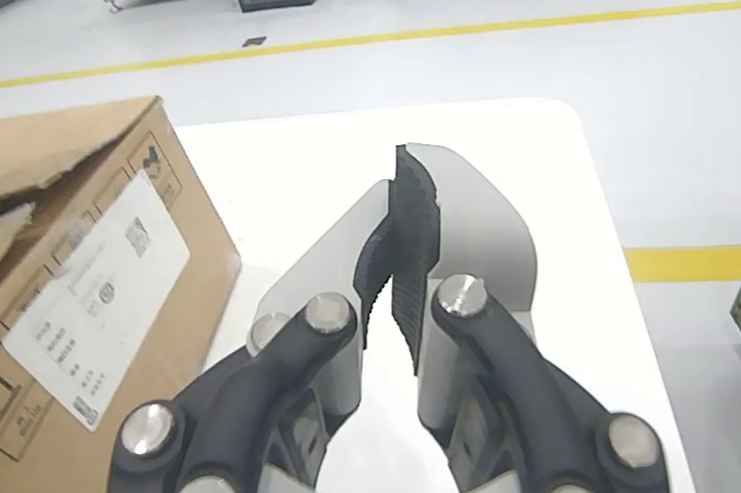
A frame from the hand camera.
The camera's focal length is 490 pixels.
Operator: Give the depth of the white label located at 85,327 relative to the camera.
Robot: 9.6 inches
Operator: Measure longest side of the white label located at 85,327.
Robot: 4.5 inches
